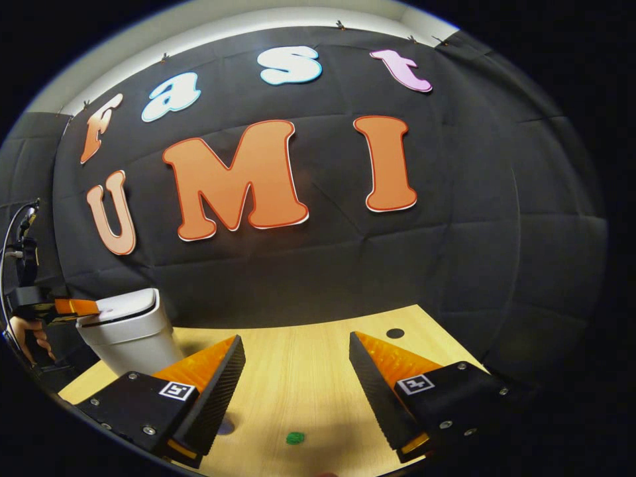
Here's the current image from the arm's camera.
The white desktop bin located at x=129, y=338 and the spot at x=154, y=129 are 69 cm apart.
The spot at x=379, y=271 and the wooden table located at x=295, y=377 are 45 cm apart.
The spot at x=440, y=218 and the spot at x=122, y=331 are 95 cm apart.
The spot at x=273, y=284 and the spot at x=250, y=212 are 25 cm apart.
